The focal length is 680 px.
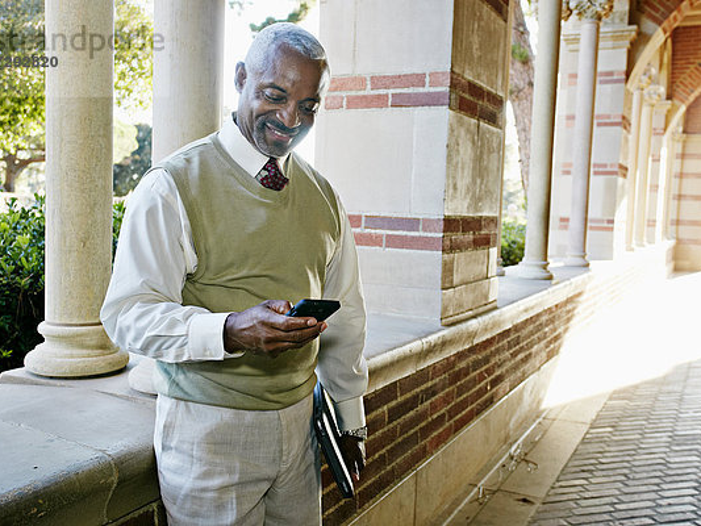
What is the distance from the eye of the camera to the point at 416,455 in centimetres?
322

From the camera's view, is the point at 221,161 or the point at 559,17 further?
the point at 559,17

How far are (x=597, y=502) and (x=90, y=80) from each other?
10.5 feet

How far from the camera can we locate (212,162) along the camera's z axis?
5.18ft

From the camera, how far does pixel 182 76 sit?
232 centimetres

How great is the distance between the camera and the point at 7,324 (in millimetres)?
2916

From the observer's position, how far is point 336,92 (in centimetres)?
346

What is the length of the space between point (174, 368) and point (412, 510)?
197 centimetres

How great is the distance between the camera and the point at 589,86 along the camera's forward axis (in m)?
7.38

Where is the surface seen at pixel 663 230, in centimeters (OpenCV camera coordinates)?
(769, -79, 1660)

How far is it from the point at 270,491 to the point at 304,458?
120mm

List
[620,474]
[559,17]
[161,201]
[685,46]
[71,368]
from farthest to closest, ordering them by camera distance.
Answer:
1. [685,46]
2. [559,17]
3. [620,474]
4. [71,368]
5. [161,201]

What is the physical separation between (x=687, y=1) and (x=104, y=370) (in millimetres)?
9633

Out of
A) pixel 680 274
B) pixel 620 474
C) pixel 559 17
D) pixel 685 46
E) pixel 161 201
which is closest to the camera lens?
pixel 161 201

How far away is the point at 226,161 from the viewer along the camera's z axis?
1.60 metres

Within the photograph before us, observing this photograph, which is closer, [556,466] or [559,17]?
[556,466]

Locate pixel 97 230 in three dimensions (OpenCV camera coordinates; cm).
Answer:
(-86, -11, 235)

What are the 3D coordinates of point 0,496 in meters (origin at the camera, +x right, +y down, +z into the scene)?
(-0.70, 0.47, 1.38)

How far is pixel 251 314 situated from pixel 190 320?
0.47 ft

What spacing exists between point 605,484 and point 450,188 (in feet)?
6.59

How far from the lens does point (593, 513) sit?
11.5 ft

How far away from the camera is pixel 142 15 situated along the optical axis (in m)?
12.9

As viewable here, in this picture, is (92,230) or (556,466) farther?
(556,466)
